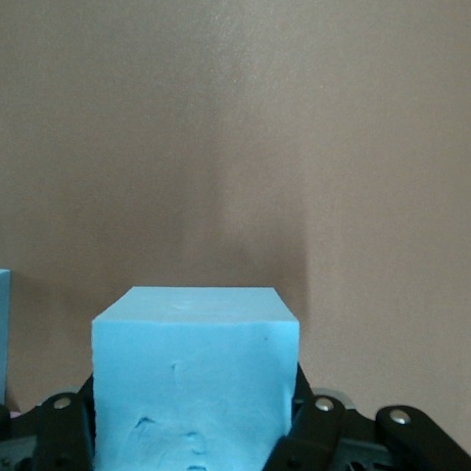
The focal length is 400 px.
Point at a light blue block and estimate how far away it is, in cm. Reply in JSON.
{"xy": [195, 363], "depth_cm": 10.8}
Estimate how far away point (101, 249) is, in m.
0.168
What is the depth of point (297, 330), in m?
0.110
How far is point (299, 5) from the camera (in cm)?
17.1
